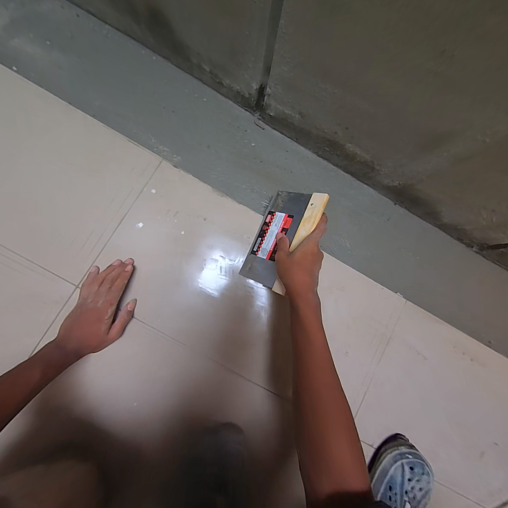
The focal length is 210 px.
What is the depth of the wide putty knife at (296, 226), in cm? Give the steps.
Opposite edges: (320, 192), (272, 291)
Actual span parallel to the image plane ≈ 21.2 cm
Apparent span = √((320 − 272)² + (291 − 192)²) = 110 px
Depth = focal length × actual span ÷ apparent span = 210 × 21.2 ÷ 110 = 40.5 cm
